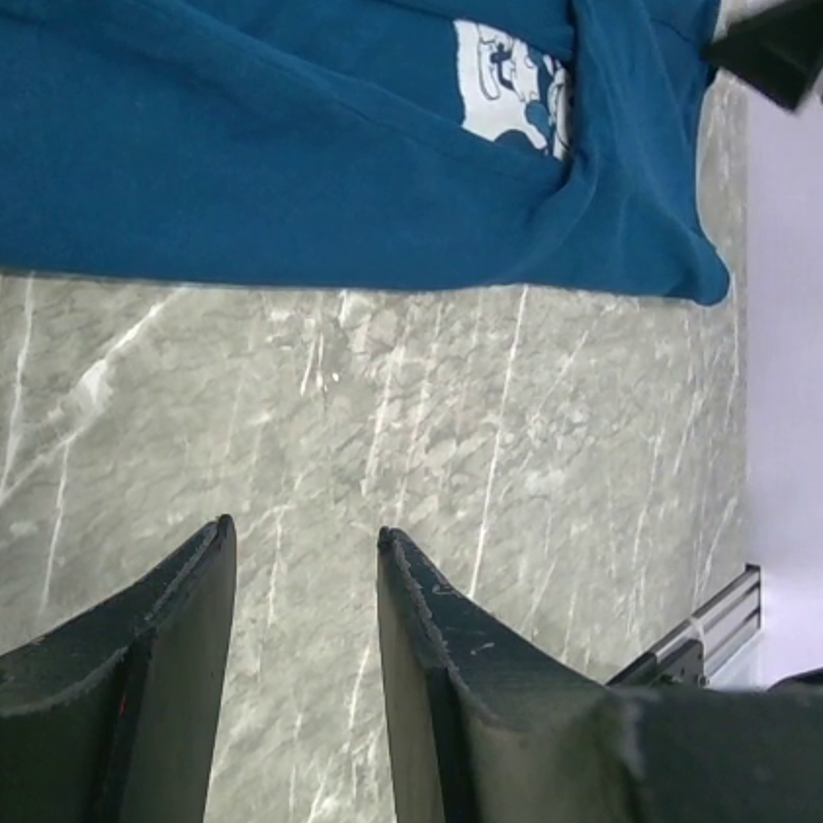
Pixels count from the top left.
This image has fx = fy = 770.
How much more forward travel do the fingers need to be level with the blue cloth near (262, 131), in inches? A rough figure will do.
Something like 8 inches.
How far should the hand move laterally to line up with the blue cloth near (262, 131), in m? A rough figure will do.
0.03 meters to the left, roughly.
